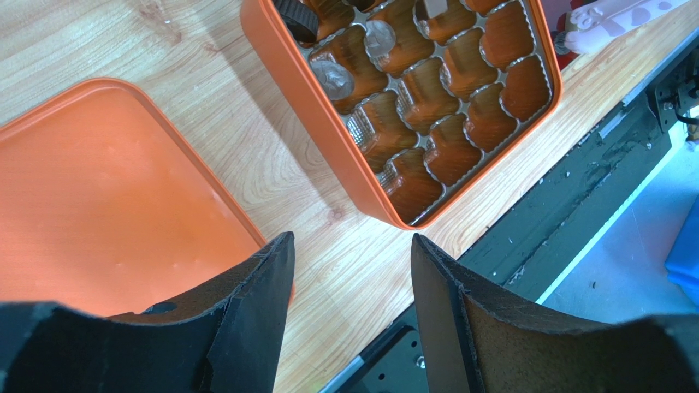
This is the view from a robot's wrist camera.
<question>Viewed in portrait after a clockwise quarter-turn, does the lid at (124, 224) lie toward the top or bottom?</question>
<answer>Top</answer>
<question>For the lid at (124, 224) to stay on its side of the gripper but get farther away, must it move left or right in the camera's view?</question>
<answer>Left</answer>
